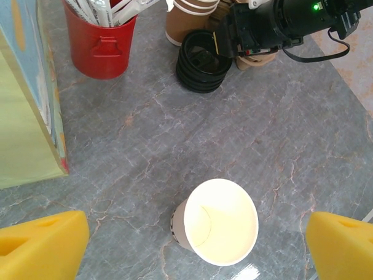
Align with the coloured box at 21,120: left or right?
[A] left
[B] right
A
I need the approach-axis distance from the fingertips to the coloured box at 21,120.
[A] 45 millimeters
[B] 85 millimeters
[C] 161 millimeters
B
